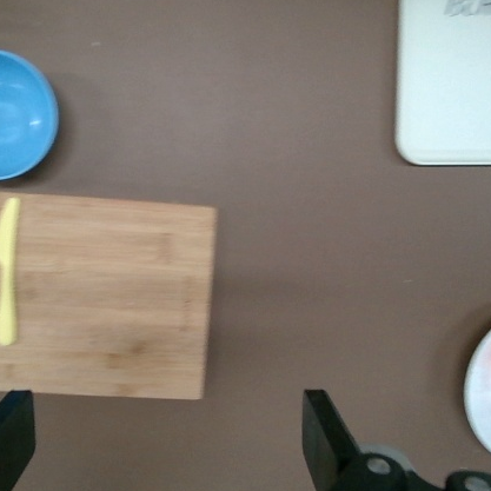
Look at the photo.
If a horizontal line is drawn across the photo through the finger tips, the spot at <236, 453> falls below it.
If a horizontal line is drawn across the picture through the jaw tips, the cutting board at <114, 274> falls above it.
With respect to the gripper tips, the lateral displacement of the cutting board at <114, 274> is 3.5 inches left.
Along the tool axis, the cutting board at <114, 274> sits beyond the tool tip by 14.6 inches.
